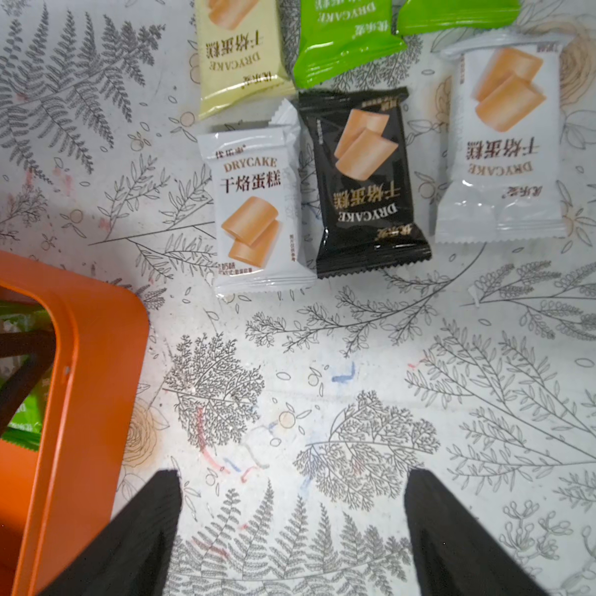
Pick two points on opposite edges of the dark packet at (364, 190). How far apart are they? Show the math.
Real size ~ 8.2 cm
Opposite edges: (352, 93), (374, 268)
Apparent size = sqrt((374 - 352)**2 + (268 - 93)**2) = 176 px
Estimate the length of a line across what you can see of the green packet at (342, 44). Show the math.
Real size ~ 5.0 cm
Opposite edges: (300, 44), (405, 44)
Apparent size = 405 - 300 = 105 px
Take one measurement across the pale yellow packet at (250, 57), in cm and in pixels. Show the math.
Real size ~ 4.4 cm
Opposite edges: (200, 59), (282, 56)
Apparent size = sqrt((282 - 200)**2 + (59 - 56)**2) = 82 px
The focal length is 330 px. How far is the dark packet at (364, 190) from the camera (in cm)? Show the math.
Depth = focal length * real size / apparent size = 330 * 8.2 / 176 = 15.4 cm
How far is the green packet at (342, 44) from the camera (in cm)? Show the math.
Depth = focal length * real size / apparent size = 330 * 5.0 / 105 = 15.7 cm
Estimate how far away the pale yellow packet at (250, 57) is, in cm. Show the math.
Depth = focal length * real size / apparent size = 330 * 4.4 / 82 = 17.7 cm
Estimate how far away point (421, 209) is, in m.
0.170
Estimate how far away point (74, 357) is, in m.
0.146
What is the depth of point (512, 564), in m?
0.062
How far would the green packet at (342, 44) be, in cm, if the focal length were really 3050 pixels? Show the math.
Depth = focal length * real size / apparent size = 3050 * 5.0 / 105 = 145.2 cm
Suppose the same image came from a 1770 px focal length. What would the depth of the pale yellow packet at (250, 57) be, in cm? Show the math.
Depth = focal length * real size / apparent size = 1770 * 4.4 / 82 = 95.0 cm
